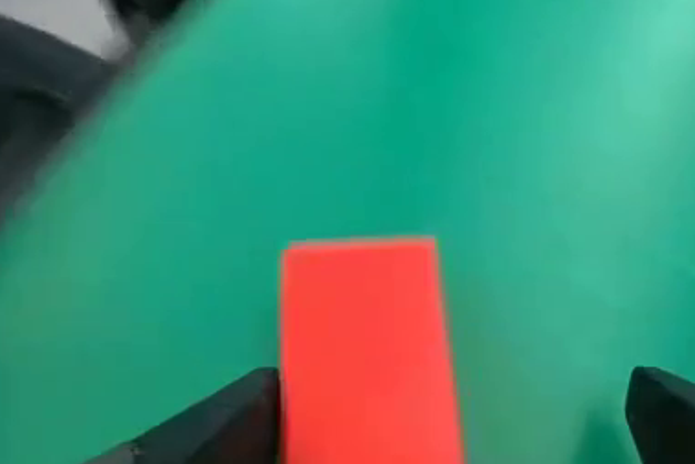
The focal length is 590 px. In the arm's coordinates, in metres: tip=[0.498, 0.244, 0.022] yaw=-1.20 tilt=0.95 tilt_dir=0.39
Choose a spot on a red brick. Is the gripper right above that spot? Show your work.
Red brick: pixel (365, 406)
Going straight down, the gripper lands at: (457, 389)
Error right in the image ≈ -0.016 m
Error up in the image ≈ -0.008 m
Image right, in the arm's axes = (cos(yaw), sin(yaw)) = (cos(-1.20), sin(-1.20)) = (0.362, -0.932)
Image up, in the arm's axes = (-sin(yaw), cos(yaw)) = (0.932, 0.362)
Move = error right × image right + error up × image up = -0.016 × (0.362, -0.932) + (-0.008) × (0.932, 0.362) = (-0.013, 0.012) m
New position = tip + move = (0.498, 0.244) + (-0.013, 0.012) = (0.485, 0.256) m
Length of the move = √((-0.013)² + 0.012²) = 0.018 m
Lined up (within 0.02 m)? 0.018 < 0.02, so yes
